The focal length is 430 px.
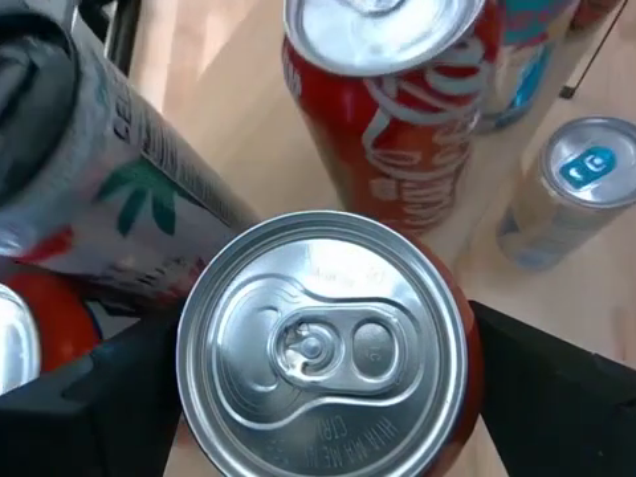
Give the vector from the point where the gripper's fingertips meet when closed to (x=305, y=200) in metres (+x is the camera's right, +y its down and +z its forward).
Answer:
(-0.009, -0.041, 0.126)

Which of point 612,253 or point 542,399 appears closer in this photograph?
point 542,399

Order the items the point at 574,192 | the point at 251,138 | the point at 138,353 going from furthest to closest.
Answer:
the point at 251,138 → the point at 574,192 → the point at 138,353

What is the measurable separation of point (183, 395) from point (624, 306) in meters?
0.342

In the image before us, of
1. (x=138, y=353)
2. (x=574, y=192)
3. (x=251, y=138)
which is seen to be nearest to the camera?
(x=138, y=353)

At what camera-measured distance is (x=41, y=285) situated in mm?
123

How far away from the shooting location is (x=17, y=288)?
0.119m

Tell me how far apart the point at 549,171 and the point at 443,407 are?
195mm

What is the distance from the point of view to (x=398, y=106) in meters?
0.116

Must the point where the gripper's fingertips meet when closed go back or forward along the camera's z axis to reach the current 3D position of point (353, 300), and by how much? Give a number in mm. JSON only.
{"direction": "back", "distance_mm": 32}

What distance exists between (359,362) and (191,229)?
0.248 ft

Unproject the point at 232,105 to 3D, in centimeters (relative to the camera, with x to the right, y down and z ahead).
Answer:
(-5.4, -8.4, 26.7)

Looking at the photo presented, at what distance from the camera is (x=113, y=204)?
99 mm

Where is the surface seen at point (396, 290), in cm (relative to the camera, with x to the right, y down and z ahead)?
(1.4, 0.9, 7.7)

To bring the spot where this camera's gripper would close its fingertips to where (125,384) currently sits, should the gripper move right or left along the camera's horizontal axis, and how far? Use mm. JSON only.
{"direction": "left", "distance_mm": 33}

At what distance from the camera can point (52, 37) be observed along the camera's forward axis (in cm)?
9.0

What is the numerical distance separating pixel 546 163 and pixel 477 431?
0.640ft

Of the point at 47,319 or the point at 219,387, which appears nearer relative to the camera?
the point at 219,387

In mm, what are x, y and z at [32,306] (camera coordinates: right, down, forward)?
(-81, 19, 115)

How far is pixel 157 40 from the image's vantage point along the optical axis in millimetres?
492

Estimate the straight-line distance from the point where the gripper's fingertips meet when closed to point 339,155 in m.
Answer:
0.059

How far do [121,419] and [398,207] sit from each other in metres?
0.136

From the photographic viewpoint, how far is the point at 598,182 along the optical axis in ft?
0.718

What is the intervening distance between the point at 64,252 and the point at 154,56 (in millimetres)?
460

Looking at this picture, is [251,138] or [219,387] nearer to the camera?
[219,387]

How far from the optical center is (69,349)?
11.5cm

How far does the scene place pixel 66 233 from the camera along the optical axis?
95 mm
